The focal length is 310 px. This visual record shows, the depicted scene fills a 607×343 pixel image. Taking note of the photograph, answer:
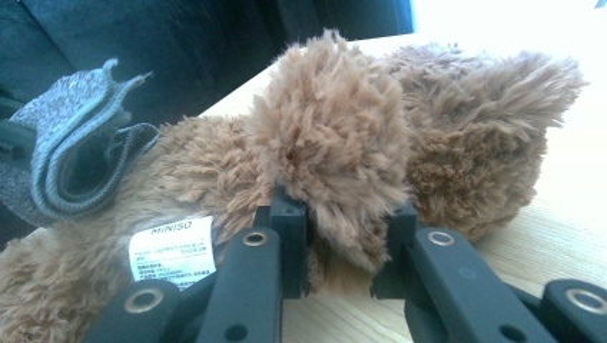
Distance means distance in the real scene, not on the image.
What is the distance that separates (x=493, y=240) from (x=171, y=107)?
3.847ft

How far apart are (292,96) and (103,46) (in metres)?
1.170

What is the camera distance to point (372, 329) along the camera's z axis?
16.7cm

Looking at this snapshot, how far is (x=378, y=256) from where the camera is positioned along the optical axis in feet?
0.261

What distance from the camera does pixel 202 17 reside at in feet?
3.846

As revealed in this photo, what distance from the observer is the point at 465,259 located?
6.7cm

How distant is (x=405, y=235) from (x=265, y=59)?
1419mm

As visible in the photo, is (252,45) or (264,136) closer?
(264,136)

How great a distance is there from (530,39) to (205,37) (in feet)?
3.650

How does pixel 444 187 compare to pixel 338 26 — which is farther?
pixel 338 26

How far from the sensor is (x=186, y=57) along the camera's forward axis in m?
1.159

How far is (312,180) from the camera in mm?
85

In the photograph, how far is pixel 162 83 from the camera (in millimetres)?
1118

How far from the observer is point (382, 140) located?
83 mm

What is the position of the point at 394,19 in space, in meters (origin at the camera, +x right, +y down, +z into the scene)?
(0.470, -0.783, 1.594)

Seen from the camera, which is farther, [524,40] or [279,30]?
[279,30]

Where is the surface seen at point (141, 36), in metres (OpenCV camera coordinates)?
(-0.550, -0.459, 1.050)

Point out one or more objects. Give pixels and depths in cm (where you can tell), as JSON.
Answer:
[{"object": "cloth", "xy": [79, 150]}, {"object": "bear", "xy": [337, 143], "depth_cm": 8.2}, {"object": "label", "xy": [173, 250]}]
